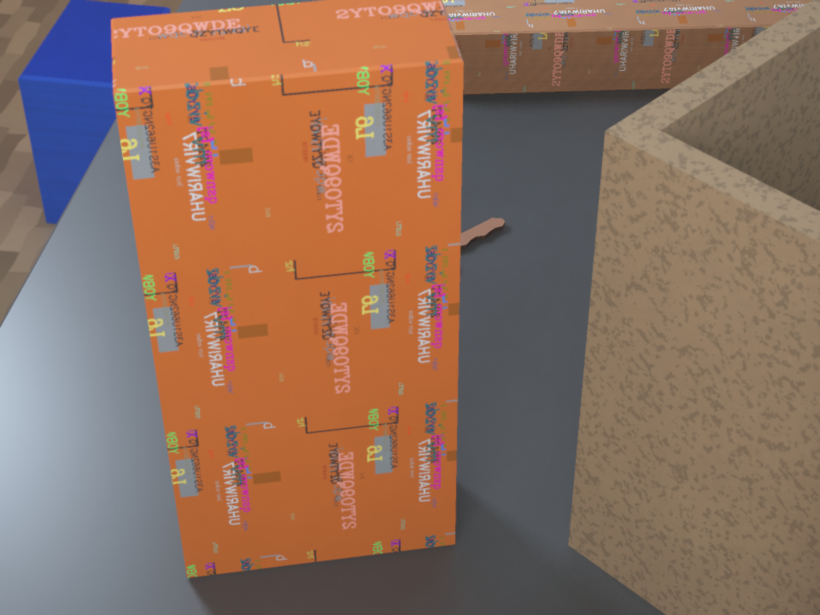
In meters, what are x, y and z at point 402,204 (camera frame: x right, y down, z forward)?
(-0.002, -0.029, 0.443)

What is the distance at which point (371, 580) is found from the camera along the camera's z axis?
0.530 m

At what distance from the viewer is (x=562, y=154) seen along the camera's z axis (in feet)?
2.342

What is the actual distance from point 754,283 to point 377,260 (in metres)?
0.107

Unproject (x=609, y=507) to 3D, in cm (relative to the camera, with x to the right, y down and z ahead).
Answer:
(6.4, 6.5, 51.3)

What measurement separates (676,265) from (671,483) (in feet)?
0.267

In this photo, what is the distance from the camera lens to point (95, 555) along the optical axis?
1.768 ft

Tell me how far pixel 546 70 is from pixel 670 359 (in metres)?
0.314

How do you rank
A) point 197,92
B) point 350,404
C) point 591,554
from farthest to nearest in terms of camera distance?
point 591,554
point 350,404
point 197,92

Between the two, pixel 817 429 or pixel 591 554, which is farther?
pixel 591 554

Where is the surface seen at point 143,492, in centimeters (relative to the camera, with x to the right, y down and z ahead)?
(-9.4, 6.5, 56.1)

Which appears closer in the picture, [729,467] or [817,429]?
[817,429]

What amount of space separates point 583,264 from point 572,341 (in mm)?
48

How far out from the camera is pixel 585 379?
19.27 inches

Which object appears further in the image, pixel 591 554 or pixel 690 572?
pixel 591 554

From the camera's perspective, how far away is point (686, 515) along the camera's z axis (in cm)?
48.5

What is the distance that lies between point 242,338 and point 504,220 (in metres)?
0.230

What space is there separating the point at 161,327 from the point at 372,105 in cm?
9.4

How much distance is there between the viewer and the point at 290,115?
1.371 ft

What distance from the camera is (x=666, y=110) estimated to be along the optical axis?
43.7 centimetres

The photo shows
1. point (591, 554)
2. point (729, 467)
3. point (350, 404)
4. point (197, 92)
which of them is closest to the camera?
point (197, 92)

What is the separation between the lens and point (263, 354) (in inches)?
18.54

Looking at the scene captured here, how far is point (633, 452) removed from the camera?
0.489m
